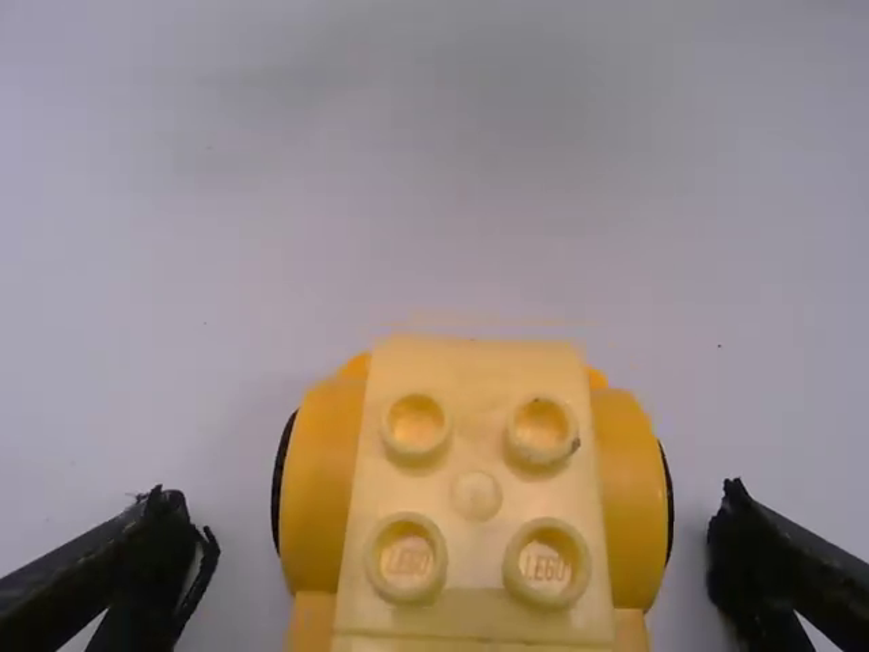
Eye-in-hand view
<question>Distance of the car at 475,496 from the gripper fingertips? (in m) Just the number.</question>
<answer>0.031</answer>
